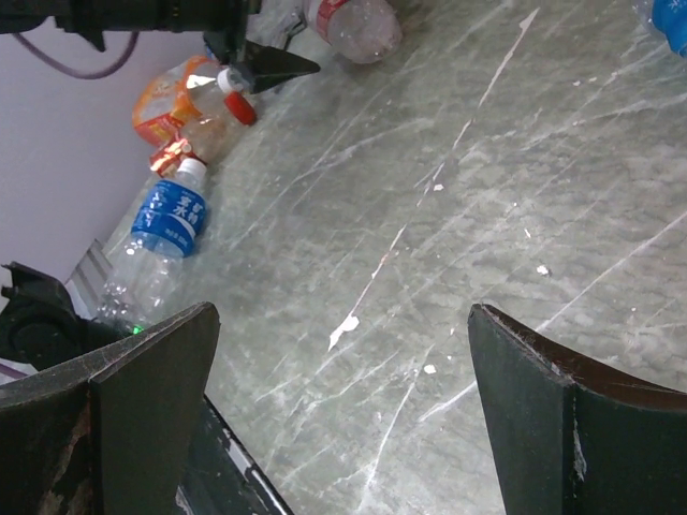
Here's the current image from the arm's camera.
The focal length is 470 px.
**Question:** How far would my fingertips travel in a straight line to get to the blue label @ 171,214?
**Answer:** 0.425 m

